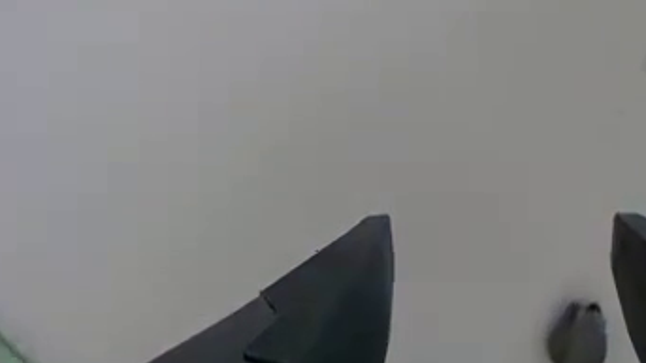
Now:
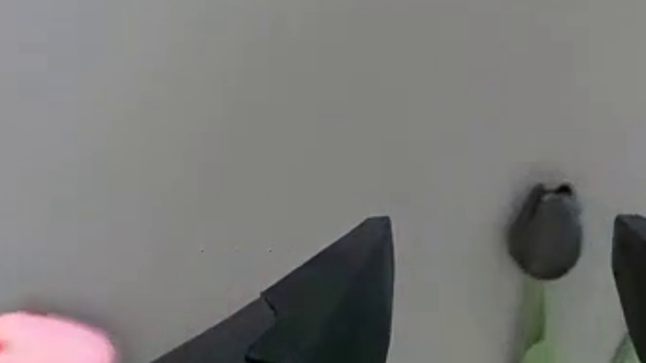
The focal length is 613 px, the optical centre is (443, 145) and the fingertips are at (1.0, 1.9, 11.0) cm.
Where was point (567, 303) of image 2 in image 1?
out of view
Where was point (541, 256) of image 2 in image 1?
[575, 359]
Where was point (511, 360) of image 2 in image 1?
out of view
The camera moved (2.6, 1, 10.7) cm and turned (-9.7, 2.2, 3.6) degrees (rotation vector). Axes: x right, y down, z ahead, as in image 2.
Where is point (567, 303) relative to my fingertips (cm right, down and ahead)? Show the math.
Match in image 1: out of view, so can't triangulate
Depth by eye ≈ 32.2 cm
Right of the camera = (x - centre x) · depth / focal length = (567 - 443) · 32.2 / 613 = 6.5 cm
Down from the camera = (y - centre y) · depth / focal length = (303 - 145) · 32.2 / 613 = 8.3 cm
From the fingertips = (right, down, depth) - fingertips = (6.5, 8.3, 32.2) - (1.0, 1.9, 11.0) = (5.5, 6.4, 21.2) cm
Would closing now pinch that exact spot? no
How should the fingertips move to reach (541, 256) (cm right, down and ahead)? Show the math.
Match in image 1: (575, 359)
Lens distortion: small, but there's too little parallax to triangulate reliably
Depth by eye ≈ 27.7 cm
Right of the camera = (x - centre x) · depth / focal length = (541 - 443) · 27.7 / 613 = 4.4 cm
Down from the camera = (y - centre y) · depth / focal length = (256 - 145) · 27.7 / 613 = 5.0 cm
From the fingertips = (right, down, depth) - fingertips = (4.4, 5.0, 27.7) - (1.0, 1.9, 11.0) = (3.4, 3.1, 16.7) cm
Would closing now pinch that exact spot? no
